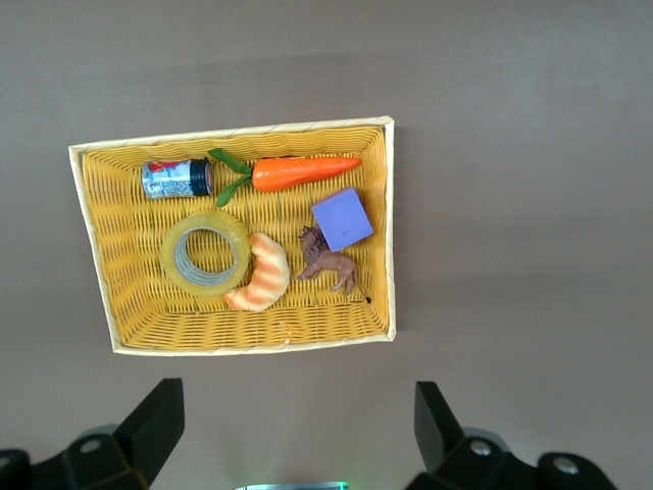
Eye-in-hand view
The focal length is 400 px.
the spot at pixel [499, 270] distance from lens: 580 millimetres
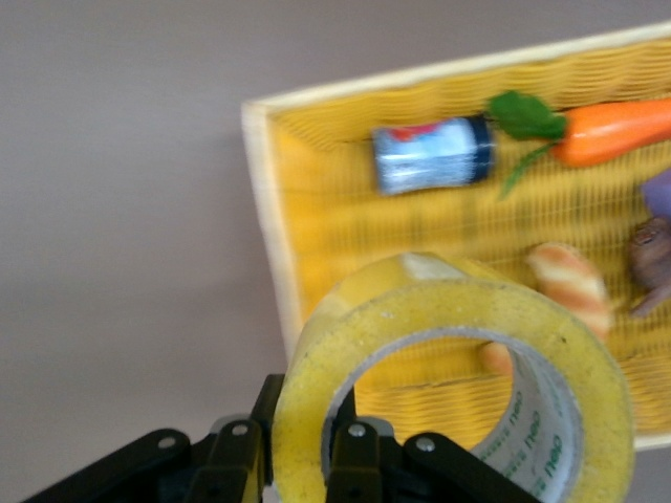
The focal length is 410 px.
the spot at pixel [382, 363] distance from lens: 358 millimetres
